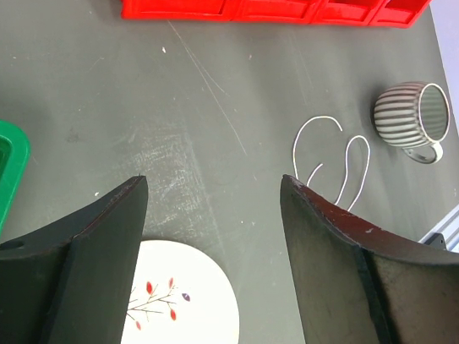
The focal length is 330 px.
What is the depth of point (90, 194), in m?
0.300
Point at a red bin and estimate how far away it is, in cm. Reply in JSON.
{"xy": [188, 4], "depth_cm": 31.7}
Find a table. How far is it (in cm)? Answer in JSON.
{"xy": [87, 73], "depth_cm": 30.5}
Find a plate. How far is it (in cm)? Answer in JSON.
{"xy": [188, 293], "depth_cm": 33.6}
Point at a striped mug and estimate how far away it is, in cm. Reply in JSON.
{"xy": [408, 116], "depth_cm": 46.0}
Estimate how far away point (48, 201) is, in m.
0.282
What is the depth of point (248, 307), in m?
0.381
